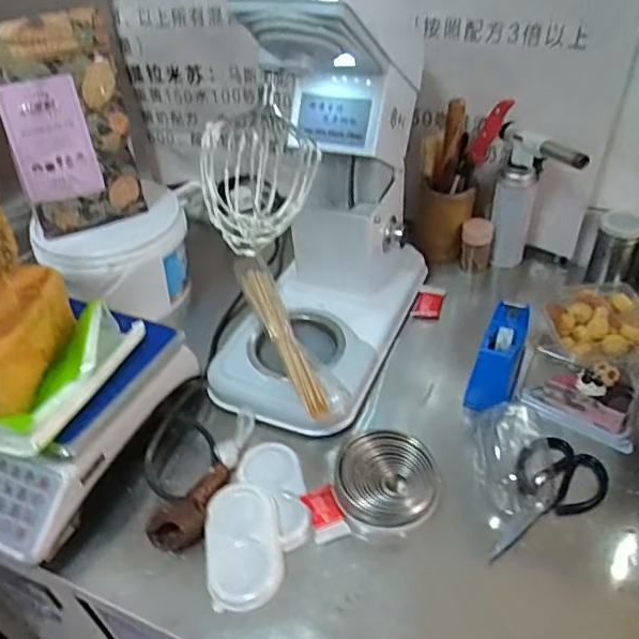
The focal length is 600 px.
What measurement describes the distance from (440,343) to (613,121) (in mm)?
442

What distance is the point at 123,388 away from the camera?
2.376 ft

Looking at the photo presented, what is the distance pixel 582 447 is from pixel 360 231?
40.9 cm

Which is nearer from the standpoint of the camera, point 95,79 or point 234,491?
point 234,491

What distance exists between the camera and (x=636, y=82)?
834 mm

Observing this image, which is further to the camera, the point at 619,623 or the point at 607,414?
the point at 607,414

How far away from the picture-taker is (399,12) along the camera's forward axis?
2.908ft

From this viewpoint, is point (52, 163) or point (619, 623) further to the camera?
point (52, 163)

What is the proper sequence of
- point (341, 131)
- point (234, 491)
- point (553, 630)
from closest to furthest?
point (553, 630) → point (234, 491) → point (341, 131)

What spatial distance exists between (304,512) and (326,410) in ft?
0.418

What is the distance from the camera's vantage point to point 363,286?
875 mm

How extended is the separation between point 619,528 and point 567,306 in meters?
0.328

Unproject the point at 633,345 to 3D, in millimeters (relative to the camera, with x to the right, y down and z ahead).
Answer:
(413, 35, 792)

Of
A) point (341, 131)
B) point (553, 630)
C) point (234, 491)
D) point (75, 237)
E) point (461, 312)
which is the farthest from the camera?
point (461, 312)

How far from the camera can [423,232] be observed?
1046 mm

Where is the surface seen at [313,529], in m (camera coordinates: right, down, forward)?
(-0.008, 0.242, 0.676)

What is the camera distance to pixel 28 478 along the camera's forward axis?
660 mm

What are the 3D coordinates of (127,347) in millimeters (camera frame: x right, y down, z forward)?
(-237, 35, 733)

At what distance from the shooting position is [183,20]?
102.1 cm

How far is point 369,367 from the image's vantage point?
2.766 ft

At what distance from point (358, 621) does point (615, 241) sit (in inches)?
26.28

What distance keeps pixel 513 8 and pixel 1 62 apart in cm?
68.0

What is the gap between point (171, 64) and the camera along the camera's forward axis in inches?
42.63
